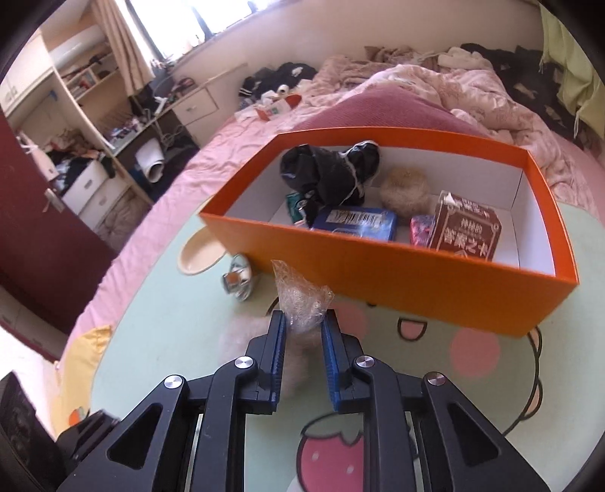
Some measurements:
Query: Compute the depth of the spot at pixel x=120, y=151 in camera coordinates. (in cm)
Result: 122.6 centimetres
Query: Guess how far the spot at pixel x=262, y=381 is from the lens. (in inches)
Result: 2.8 inches
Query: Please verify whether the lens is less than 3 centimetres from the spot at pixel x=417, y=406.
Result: no
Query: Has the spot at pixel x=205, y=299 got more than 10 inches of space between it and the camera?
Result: no
